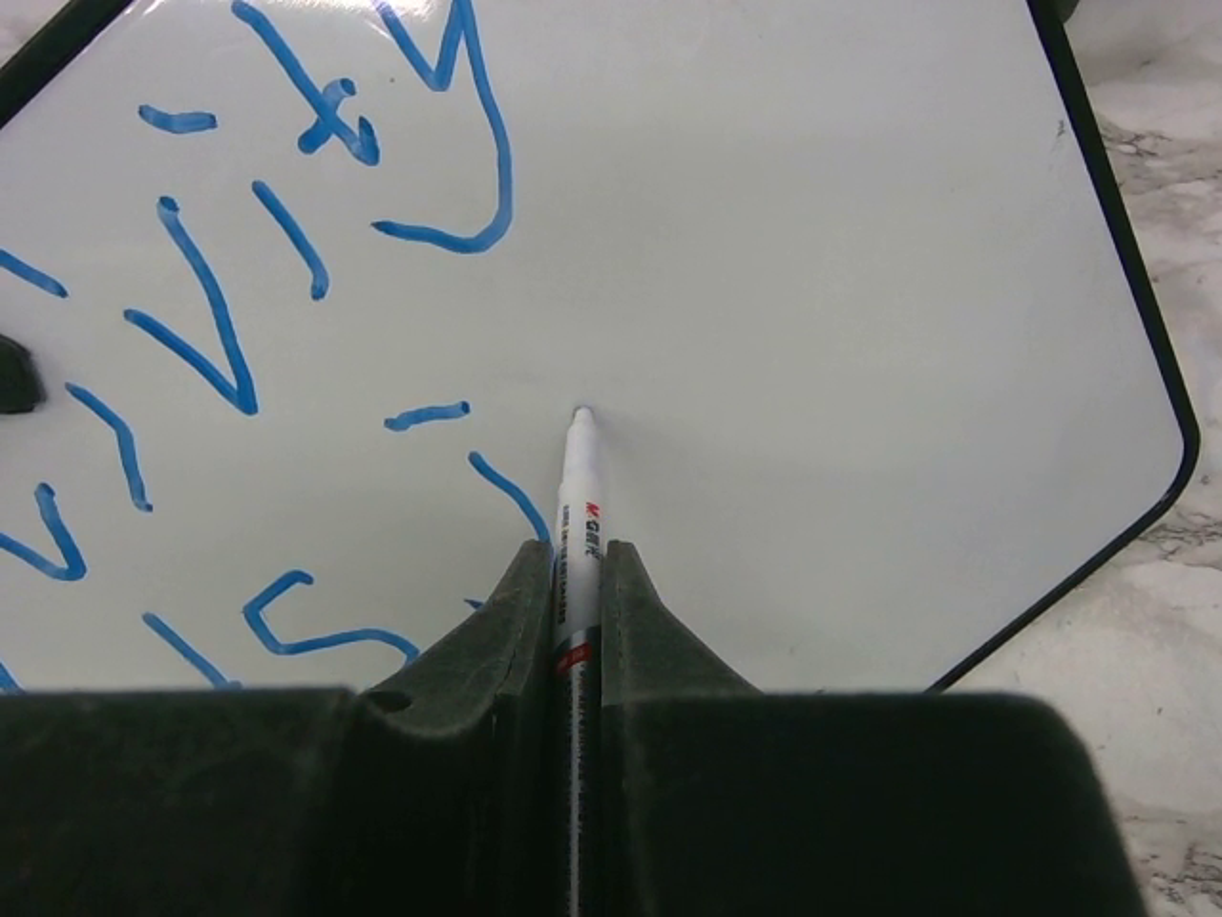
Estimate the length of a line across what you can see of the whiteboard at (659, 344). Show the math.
Real size ≈ 30.9 cm
Edge pixels: (23, 344), (1165, 344)
Size in the image = 1165 - 23 = 1142 px
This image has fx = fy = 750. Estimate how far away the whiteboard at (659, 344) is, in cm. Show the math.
Distance = focal length · real size / size in the image = 750 · 30.9 / 1142 = 20.3 cm
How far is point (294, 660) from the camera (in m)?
0.200
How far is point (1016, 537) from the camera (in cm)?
25.3
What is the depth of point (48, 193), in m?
0.145
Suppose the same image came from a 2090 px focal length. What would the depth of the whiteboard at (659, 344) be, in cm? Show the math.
Distance = focal length · real size / size in the image = 2090 · 30.9 / 1142 = 56.6 cm
